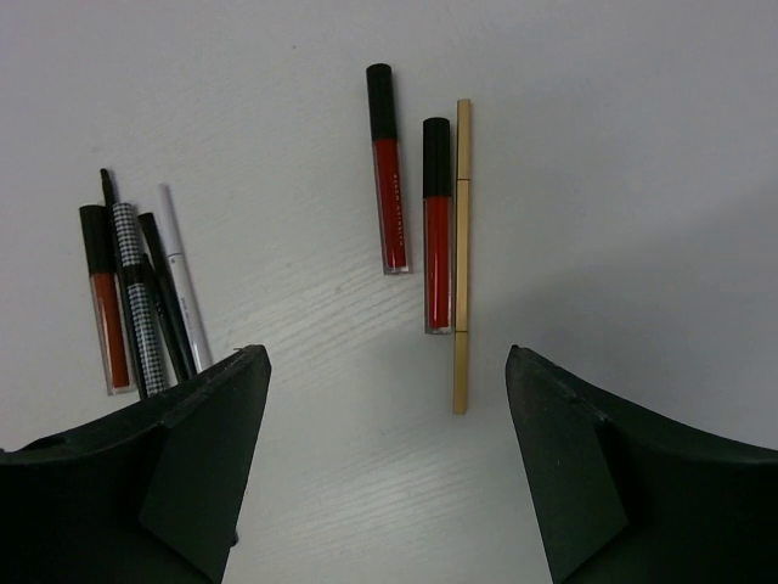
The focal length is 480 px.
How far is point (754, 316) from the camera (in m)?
0.211
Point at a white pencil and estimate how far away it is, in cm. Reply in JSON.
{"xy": [168, 225], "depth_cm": 25.5}
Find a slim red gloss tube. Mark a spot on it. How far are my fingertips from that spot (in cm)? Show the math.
Where the fingertips would meet: pixel (385, 357), depth ≈ 14.9 cm
Slim red gloss tube: pixel (379, 73), depth ≈ 23.2 cm
Forward = object depth − fingertip depth = 23.2 − 14.9 = 8.3 cm
Right of the fingertips ≈ -0.2 cm
Down from the fingertips ≈ -12.6 cm
Total distance = √(forward² + right² + down²) = √(8.3² + (-0.2)² + (-12.6)²) = 15.1 cm
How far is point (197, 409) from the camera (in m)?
0.096
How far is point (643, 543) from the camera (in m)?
0.068
